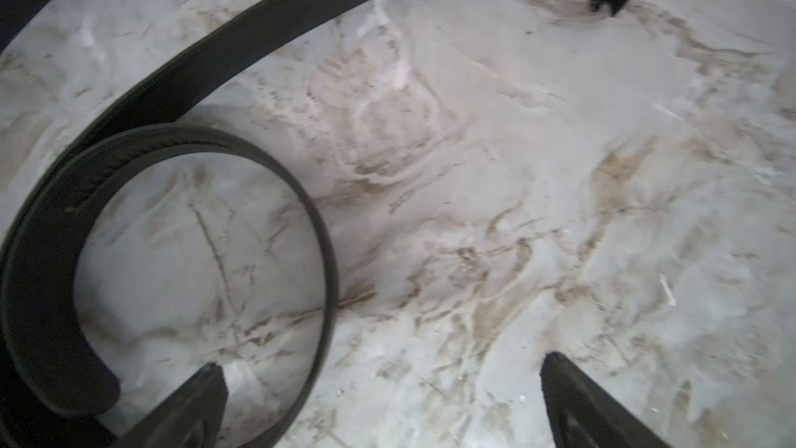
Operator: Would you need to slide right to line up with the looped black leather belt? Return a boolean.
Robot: false
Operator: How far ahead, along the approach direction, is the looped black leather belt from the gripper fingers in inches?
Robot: ~1.1 in
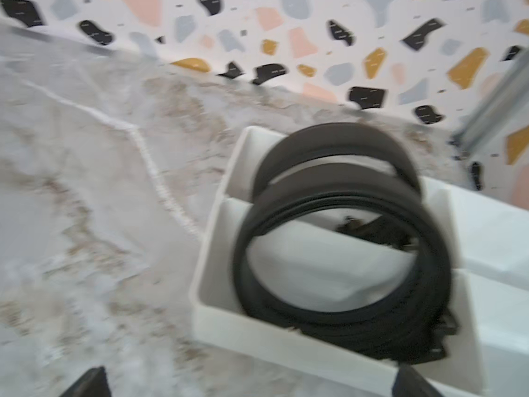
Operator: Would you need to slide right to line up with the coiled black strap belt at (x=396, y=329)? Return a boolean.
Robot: true
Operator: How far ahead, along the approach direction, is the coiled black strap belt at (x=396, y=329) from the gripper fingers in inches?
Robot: ~4.1 in
